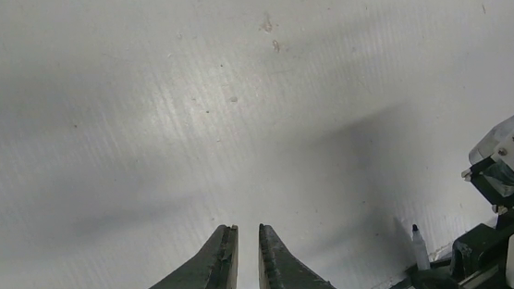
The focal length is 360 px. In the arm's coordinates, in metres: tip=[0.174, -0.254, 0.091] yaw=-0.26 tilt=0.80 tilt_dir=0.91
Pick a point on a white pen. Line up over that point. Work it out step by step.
White pen: pixel (420, 250)
Going straight down, the gripper lands at: (202, 200)
Offset right in the picture: about 0.171 m
Offset up in the picture: about -0.050 m
Picture right, in the arm's axes = (cos(yaw), sin(yaw)) = (cos(-0.26), sin(-0.26)) = (0.966, -0.257)
Picture up, in the arm's axes = (-sin(yaw), cos(yaw)) = (0.257, 0.966)
Move = offset right * picture right + offset up * picture up = 0.171 * (0.966, -0.257) + (-0.050) * (0.257, 0.966) = (0.152, -0.092) m
Goal = tip + move = (0.174, -0.254) + (0.152, -0.092) = (0.326, -0.346) m
Length of the move = sqrt(0.152^2 + (-0.092)^2) = 0.178 m
Already lined up (within 0.02 m)? 0.178 >= 0.02, so no
